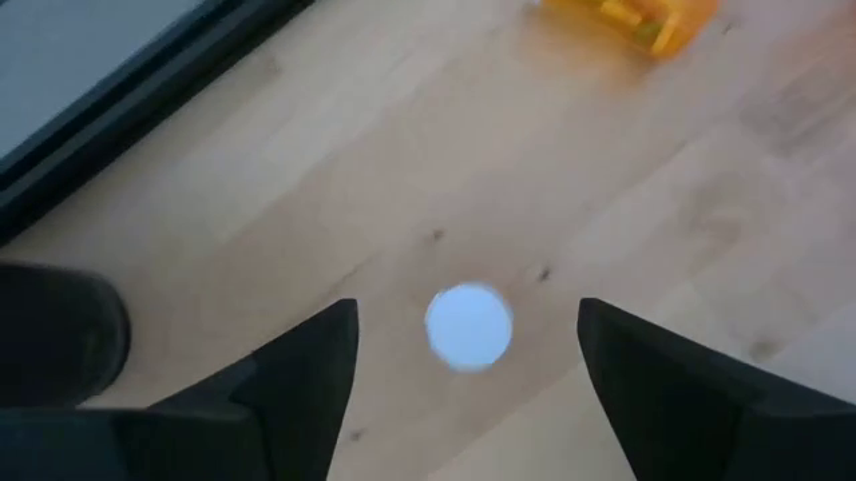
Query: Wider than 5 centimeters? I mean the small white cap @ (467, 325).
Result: nope
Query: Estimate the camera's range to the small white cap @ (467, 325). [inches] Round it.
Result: 5
